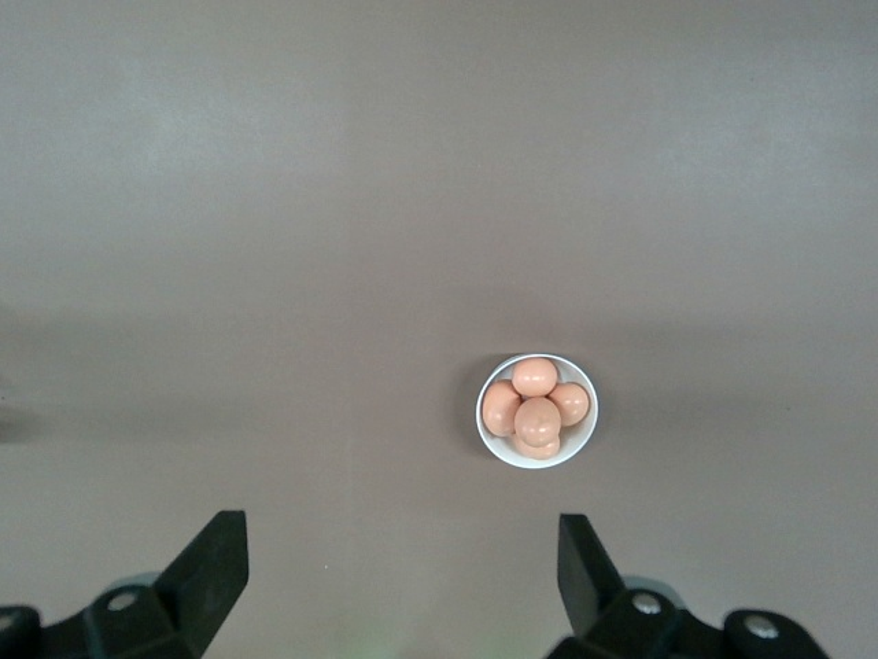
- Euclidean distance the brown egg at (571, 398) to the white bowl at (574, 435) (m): 0.045
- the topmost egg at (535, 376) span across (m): 0.044
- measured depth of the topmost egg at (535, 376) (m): 0.506
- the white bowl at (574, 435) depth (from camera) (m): 0.529
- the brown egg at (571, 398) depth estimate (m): 0.510
